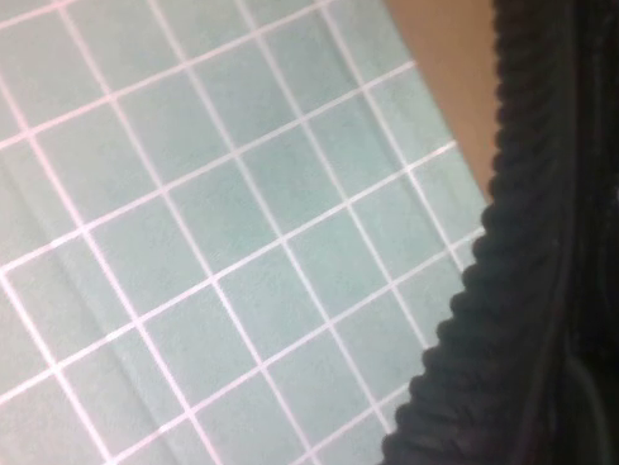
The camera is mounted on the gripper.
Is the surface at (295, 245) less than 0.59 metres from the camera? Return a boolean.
True
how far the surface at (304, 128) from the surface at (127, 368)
Around 0.148 metres.
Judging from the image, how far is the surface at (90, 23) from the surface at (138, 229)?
Around 0.098 metres.
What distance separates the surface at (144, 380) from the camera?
Around 0.359 metres.
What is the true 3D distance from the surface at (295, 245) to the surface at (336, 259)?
Around 0.022 metres.
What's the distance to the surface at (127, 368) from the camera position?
Around 0.357 metres.
